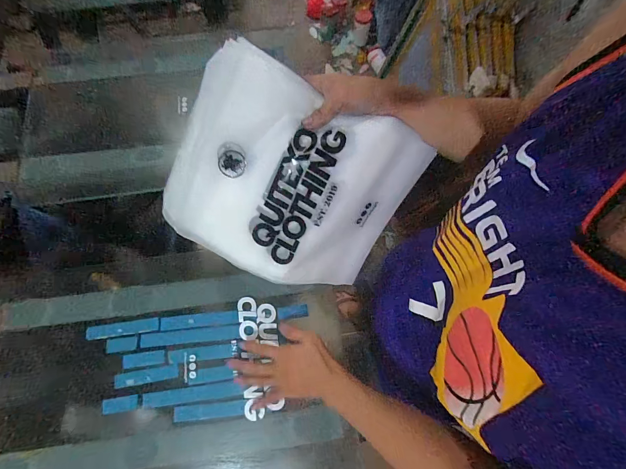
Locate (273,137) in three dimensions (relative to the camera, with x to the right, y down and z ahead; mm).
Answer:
(-53, -130, 411)

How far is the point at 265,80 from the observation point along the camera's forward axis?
0.377 metres

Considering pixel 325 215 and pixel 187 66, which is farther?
pixel 187 66

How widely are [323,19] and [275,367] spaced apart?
1979 mm

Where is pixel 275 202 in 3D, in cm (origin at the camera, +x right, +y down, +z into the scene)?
(-5.0, -4.3, 41.2)

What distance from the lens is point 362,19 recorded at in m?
1.658

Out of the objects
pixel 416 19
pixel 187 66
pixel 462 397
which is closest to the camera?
pixel 462 397

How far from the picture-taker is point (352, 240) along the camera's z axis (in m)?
0.481

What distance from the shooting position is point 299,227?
424mm

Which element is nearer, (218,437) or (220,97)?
(220,97)

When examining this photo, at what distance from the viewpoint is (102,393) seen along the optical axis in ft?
1.724

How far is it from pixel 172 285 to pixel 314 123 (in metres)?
0.401

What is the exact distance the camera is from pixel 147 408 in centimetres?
51.9

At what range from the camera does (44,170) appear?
625 millimetres

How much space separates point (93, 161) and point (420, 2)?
1.100 meters

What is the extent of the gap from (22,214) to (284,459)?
68.5 cm

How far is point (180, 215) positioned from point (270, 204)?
139 mm

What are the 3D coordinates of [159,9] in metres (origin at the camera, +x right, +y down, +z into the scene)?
(-0.432, -0.631, 0.851)

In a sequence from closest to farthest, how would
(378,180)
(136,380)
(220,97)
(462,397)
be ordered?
(462,397) < (220,97) < (378,180) < (136,380)

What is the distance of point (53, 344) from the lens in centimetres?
54.4

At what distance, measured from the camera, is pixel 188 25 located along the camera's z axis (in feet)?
3.075

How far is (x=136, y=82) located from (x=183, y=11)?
32.7 cm

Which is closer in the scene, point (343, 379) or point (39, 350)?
point (343, 379)
